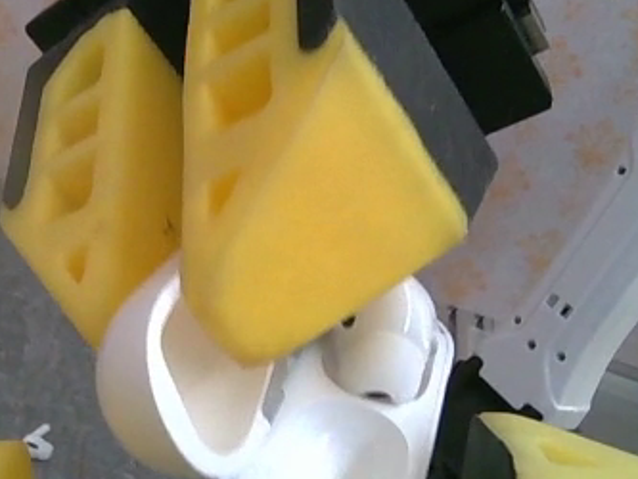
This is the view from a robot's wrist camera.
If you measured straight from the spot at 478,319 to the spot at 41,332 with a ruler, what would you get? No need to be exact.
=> 46 centimetres
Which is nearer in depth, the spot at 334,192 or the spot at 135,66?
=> the spot at 334,192
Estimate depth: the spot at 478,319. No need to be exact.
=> 84 centimetres
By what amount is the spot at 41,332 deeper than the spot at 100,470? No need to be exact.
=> 10 centimetres
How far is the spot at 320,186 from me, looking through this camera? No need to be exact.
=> 9 centimetres
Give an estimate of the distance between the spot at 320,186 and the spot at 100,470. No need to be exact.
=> 50 centimetres
